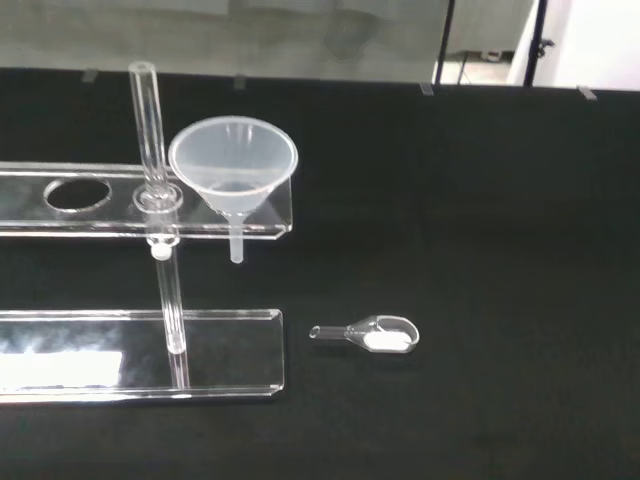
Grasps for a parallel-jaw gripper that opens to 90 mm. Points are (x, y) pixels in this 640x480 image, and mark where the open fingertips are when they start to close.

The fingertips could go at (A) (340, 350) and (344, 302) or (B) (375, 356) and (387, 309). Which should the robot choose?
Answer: B

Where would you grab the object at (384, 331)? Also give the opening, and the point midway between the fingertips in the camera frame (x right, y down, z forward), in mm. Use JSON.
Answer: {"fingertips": [[385, 311], [387, 353]], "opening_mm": 54, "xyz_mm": [63, 90, 606]}

